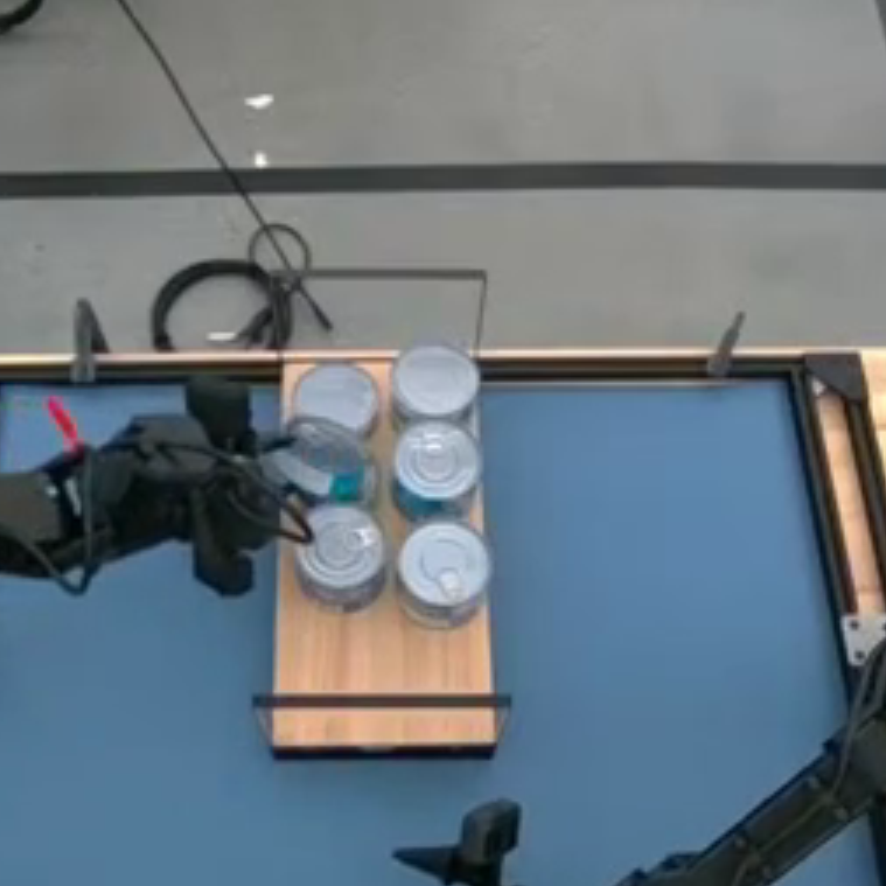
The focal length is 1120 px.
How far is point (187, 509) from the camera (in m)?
0.896
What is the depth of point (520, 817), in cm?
83.2
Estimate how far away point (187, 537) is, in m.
0.905
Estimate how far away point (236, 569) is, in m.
0.958
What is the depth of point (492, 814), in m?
0.814
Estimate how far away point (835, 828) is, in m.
0.663
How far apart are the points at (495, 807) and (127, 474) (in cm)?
36.4
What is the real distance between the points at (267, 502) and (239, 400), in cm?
8.6
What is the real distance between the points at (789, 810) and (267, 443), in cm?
51.2
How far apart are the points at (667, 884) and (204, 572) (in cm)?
47.0
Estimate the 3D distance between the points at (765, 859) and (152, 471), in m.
0.483
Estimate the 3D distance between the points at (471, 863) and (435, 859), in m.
0.050
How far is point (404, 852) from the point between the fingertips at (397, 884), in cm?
3.5
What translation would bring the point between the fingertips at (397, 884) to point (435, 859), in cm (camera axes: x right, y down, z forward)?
2.9, -3.3, -4.7
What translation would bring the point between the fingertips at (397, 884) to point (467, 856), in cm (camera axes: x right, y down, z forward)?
5.0, -4.8, -8.9
